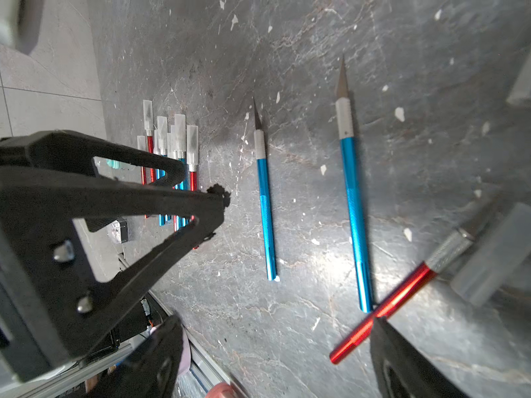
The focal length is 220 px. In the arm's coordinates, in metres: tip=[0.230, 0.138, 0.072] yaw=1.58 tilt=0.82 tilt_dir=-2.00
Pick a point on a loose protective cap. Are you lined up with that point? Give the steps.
Loose protective cap: at (503, 254)
Spot straight below the gripper: (352, 273)
Error right in the image ≈ 0.064 m
Error up in the image ≈ 0.030 m
Image right, in the arm's axes = (cos(yaw), sin(yaw)) = (cos(1.58), sin(1.58)) = (-0.009, 1.000)
Image up, in the arm's axes = (-sin(yaw), cos(yaw)) = (-1.000, -0.009)
Move = error right × image right + error up × image up = 0.064 × (-0.009, 1.000) + 0.030 × (-1.000, -0.009) = (-0.031, 0.064) m
Target = tip + move = (0.230, 0.138) + (-0.031, 0.064) = (0.199, 0.202) m
Distance to move = √((-0.031)² + 0.064²) = 0.071 m
Lined up (within 0.02 m)? 0.071 ≥ 0.02, so no
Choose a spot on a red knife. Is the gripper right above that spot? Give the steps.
Red knife: at (396, 299)
Spot straight below the gripper: (352, 273)
Error right in the image ≈ 0.028 m
Error up in the image ≈ -0.002 m
Image right, in the arm's axes = (cos(yaw), sin(yaw)) = (cos(1.58), sin(1.58)) = (-0.009, 1.000)
Image up, in the arm's axes = (-sin(yaw), cos(yaw)) = (-1.000, -0.009)
Move = error right × image right + error up × image up = 0.028 × (-0.009, 1.000) + (-0.002) × (-1.000, -0.009) = (0.002, 0.028) m
Target = tip + move = (0.230, 0.138) + (0.002, 0.028) = (0.232, 0.166) m
Distance to move = √(0.002² + 0.028²) = 0.028 m
Lined up (within 0.02 m)? 0.028 ≥ 0.02, so no
